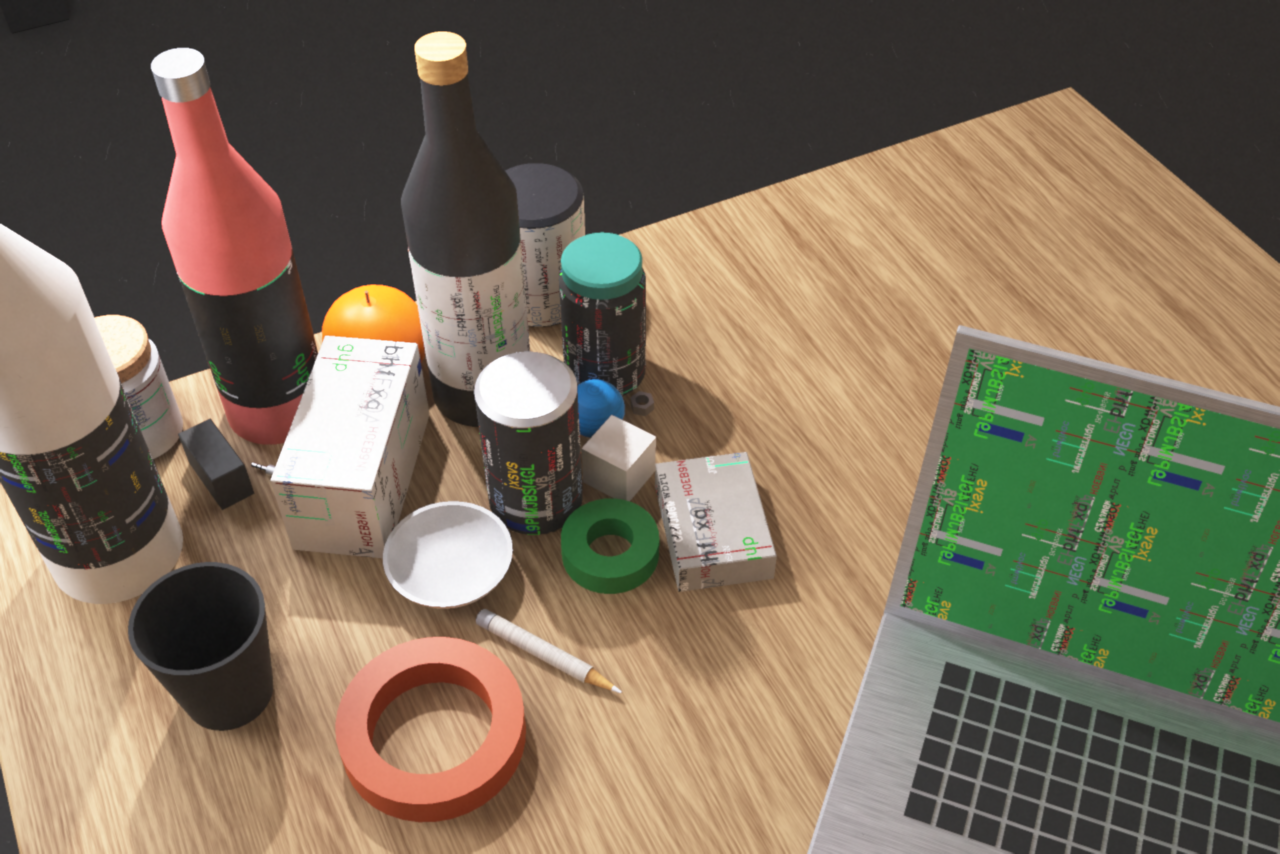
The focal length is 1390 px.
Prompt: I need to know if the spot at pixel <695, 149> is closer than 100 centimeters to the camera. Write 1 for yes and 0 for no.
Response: 0

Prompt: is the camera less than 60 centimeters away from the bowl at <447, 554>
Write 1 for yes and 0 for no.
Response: 0

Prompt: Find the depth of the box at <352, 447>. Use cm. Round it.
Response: 91 centimeters

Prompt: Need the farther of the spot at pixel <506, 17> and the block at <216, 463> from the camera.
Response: The spot at pixel <506, 17>

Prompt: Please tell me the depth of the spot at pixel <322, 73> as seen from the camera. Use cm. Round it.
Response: 262 centimeters

